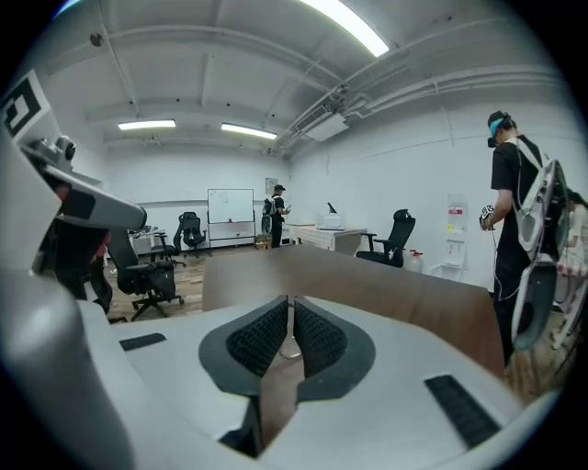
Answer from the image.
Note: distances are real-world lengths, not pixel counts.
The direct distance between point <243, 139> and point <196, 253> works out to 333cm.
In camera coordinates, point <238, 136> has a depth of 318cm.
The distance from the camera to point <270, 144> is 370cm.
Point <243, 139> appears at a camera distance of 331cm.
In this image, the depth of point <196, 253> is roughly 315cm.
